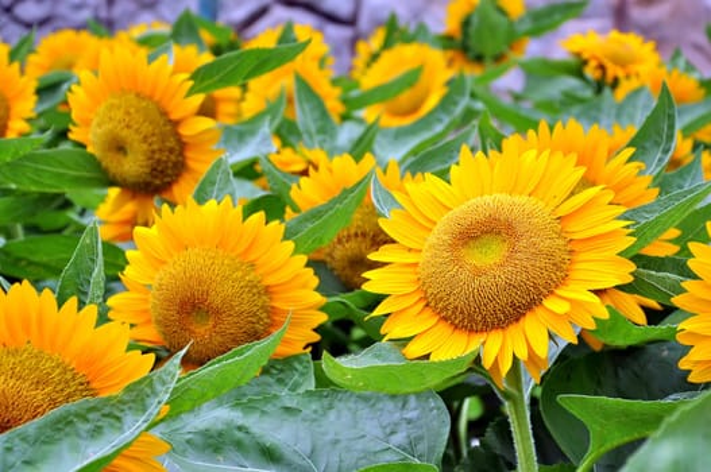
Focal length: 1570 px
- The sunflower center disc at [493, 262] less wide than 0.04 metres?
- No
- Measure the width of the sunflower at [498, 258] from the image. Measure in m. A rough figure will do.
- Around 0.15 metres
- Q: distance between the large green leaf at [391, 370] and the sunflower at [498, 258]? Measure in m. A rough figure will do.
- Around 0.11 metres
